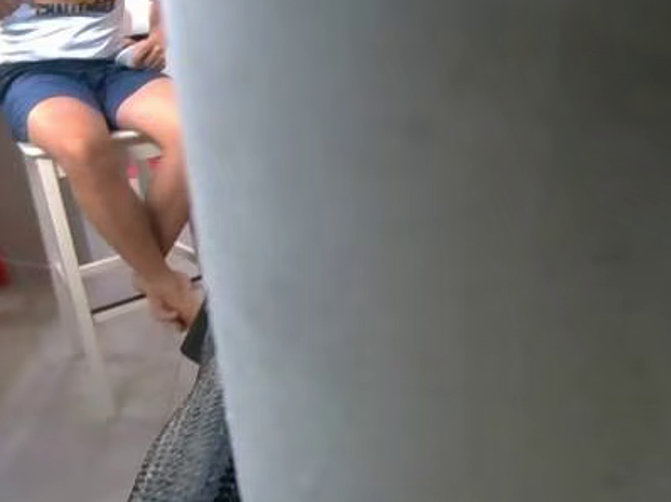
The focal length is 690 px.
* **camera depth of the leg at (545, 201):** 4.8 centimetres
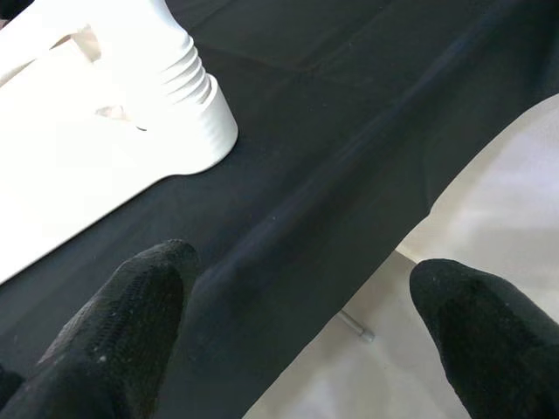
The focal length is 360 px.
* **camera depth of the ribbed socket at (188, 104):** 20.6 centimetres
